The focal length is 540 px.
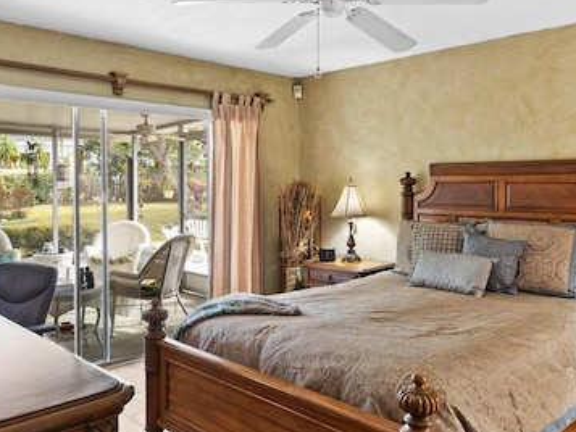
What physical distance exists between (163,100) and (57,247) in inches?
57.9

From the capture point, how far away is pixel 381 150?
4.96m

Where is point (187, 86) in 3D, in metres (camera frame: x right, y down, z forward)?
(-0.88, -1.16, 4.83)

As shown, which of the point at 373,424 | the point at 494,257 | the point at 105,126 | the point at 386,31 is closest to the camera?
the point at 373,424

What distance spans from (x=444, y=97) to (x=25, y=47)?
10.6 ft

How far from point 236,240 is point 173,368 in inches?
88.5

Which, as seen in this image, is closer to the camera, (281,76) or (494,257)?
(494,257)

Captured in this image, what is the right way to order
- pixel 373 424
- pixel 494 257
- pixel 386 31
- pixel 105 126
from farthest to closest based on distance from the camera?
1. pixel 105 126
2. pixel 494 257
3. pixel 386 31
4. pixel 373 424

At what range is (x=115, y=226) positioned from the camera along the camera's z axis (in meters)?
4.61

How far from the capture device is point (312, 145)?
18.5 ft

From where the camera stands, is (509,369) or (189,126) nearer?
(509,369)

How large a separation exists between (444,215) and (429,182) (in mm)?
343

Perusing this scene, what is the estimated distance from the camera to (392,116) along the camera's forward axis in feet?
15.9

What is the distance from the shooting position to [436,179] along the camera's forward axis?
4.45m

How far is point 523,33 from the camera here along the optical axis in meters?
3.88

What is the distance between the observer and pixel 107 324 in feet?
15.0

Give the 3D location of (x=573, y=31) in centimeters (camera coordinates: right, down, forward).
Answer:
(200, -130, 364)

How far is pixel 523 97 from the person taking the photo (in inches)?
155

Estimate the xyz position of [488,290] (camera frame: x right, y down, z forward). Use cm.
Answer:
(127, 47, 341)

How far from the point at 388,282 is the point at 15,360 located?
9.45 ft

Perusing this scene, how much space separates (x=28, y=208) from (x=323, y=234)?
269cm

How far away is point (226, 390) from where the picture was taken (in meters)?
2.60
